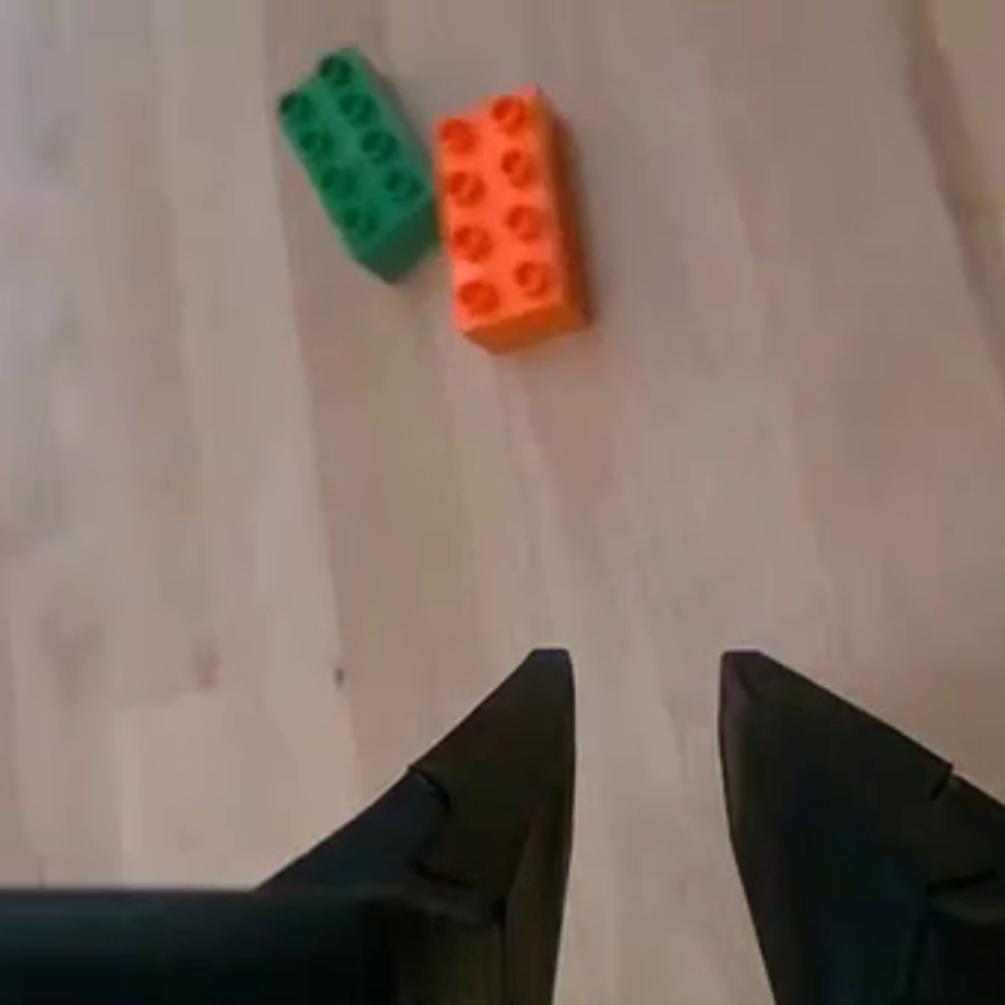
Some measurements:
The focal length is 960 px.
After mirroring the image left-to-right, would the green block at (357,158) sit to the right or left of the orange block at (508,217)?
right

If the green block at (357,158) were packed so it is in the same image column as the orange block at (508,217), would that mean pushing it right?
yes

